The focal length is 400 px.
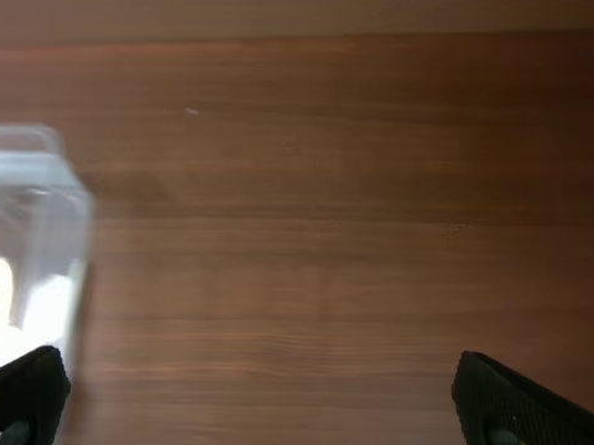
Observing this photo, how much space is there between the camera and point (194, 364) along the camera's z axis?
0.34 meters

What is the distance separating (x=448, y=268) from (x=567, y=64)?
316 mm

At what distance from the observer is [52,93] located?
1.429 feet

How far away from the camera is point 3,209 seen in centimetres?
37.6

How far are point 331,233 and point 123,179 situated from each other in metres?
0.22

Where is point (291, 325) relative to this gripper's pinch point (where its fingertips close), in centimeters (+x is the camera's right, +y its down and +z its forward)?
(0.4, 5.9, 27.1)

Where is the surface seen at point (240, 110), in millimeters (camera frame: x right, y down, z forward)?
(-64, -126, 448)

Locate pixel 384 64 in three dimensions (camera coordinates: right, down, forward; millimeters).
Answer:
(103, -188, 489)

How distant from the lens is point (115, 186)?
1.312 feet

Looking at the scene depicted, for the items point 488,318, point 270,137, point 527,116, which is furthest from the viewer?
point 527,116

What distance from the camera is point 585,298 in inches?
15.83

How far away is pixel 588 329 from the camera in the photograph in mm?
391

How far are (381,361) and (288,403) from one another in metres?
0.09

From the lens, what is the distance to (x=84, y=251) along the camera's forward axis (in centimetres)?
37.0

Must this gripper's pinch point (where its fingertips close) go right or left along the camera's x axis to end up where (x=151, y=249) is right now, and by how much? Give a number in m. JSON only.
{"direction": "left", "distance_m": 0.132}

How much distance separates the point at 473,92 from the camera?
1.588ft

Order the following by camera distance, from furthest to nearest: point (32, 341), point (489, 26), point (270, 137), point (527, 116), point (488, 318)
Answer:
point (489, 26), point (527, 116), point (270, 137), point (488, 318), point (32, 341)

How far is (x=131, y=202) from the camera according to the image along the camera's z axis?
15.56 inches

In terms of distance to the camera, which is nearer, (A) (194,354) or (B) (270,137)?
(A) (194,354)

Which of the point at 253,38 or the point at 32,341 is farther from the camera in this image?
the point at 253,38

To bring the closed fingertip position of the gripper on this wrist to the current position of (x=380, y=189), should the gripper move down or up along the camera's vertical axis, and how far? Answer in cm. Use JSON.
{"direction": "up", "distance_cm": 6.9}

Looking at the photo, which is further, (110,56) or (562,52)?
(562,52)

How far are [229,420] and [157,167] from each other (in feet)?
0.84

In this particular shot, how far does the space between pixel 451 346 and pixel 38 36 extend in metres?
0.56

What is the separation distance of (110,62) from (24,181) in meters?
0.18

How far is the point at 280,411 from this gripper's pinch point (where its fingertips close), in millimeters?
274

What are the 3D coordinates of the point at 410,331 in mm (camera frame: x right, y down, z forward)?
(101, 99, 374)
